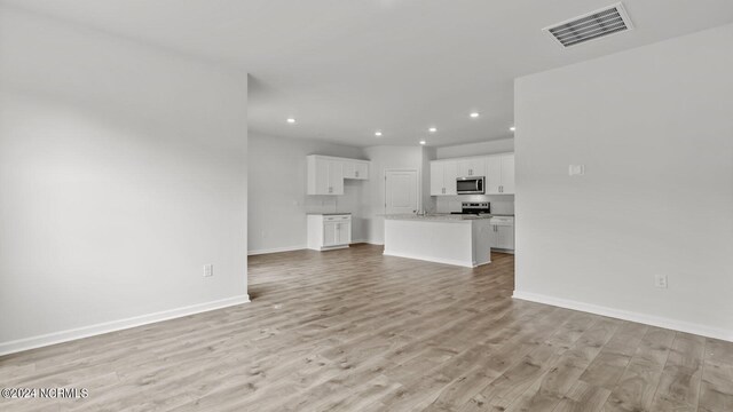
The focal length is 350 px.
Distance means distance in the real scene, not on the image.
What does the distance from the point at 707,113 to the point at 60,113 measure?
5.52m

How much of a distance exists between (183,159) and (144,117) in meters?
0.50

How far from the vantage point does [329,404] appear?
6.56 ft

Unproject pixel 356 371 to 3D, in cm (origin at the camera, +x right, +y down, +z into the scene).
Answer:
(-7, 112, 240)

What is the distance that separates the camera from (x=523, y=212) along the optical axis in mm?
4191

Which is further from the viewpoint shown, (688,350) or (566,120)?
(566,120)

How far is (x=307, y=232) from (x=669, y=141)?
6968 millimetres

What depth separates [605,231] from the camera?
11.9 ft

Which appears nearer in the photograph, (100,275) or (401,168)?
(100,275)

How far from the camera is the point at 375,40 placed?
3287 millimetres

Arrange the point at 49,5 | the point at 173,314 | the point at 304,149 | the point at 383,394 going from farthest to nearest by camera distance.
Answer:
the point at 304,149 > the point at 173,314 > the point at 49,5 > the point at 383,394

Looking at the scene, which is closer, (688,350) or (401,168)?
(688,350)

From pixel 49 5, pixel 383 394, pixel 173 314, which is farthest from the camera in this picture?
pixel 173 314

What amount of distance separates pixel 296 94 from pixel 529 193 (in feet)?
10.8

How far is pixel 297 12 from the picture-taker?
281 centimetres

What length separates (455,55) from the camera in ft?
11.9

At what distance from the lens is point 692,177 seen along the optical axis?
125 inches

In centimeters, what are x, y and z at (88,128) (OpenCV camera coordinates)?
(-239, -66, 304)

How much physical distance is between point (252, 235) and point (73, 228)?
15.4 feet

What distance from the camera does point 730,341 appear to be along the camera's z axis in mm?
2955

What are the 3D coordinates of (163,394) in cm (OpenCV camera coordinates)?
(-121, 112, 210)

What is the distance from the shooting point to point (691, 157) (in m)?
3.17

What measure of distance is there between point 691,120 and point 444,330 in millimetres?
2898
